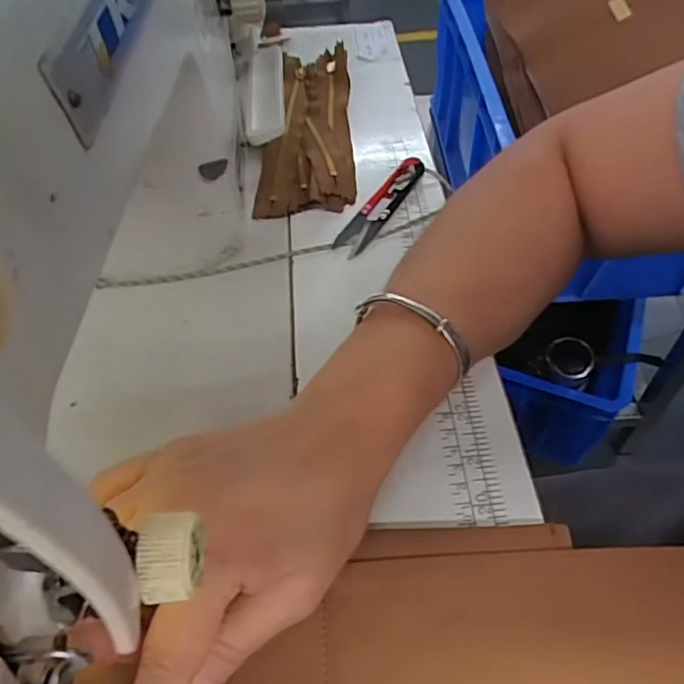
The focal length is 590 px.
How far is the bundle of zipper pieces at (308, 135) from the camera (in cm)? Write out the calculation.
Edge pixels: (284, 52), (294, 213)
True span ≈ 13.1 cm
Span in the image = √((294 − 284)² + (213 − 52)²) = 161 px
Depth = focal length × true span ÷ span in the image = 590 × 13.1 ÷ 161 = 48.0 cm
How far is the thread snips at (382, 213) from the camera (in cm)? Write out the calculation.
Edge pixels: (415, 157), (336, 248)
True span ≈ 8.5 cm
Span in the image = √((415 − 336)² + (248 − 157)²) = 121 px
Depth = focal length × true span ÷ span in the image = 590 × 8.5 ÷ 121 = 41.4 cm
